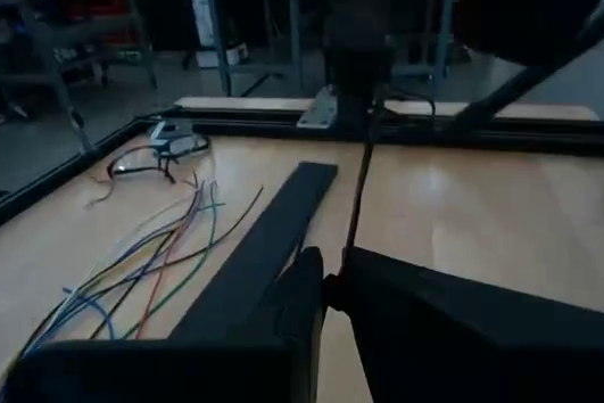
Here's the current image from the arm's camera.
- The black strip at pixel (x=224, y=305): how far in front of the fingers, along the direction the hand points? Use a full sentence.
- The along-axis distance from the fingertips to the black strip at pixel (x=224, y=305) works out to 14.8 cm.
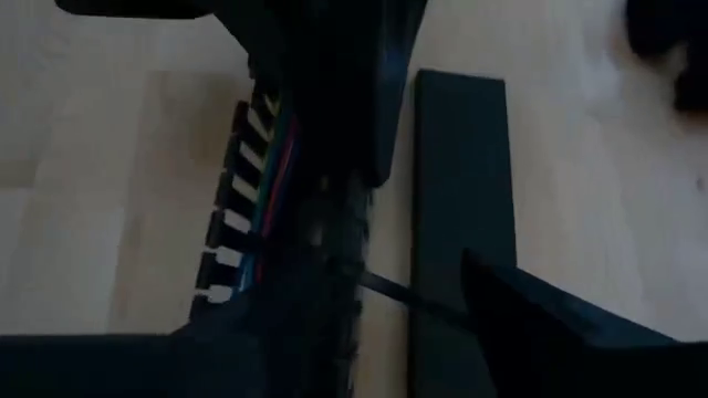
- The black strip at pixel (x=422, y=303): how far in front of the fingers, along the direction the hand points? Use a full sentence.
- The along-axis distance from the fingertips to the black strip at pixel (x=422, y=303) works out to 4.4 cm.
